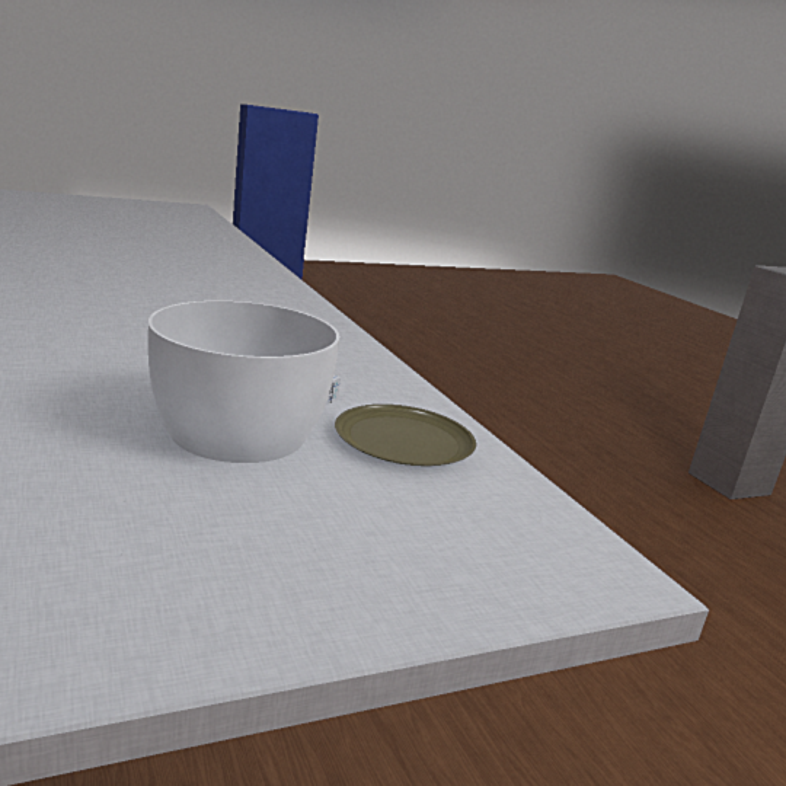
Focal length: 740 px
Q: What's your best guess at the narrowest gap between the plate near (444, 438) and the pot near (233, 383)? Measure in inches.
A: 0.8 inches.
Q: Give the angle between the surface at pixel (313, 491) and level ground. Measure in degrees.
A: 0°.
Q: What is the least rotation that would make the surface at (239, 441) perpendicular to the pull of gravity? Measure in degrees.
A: 70°.
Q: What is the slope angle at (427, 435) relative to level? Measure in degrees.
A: 0°.
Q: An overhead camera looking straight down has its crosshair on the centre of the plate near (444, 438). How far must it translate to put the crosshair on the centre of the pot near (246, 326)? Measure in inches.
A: 6.2 inches.
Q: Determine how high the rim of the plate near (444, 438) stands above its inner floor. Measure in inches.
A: 0.3 inches.
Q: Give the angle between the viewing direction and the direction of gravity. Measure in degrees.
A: 70°.
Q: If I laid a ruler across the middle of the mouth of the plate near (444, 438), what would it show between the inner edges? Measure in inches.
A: 5.1 inches.
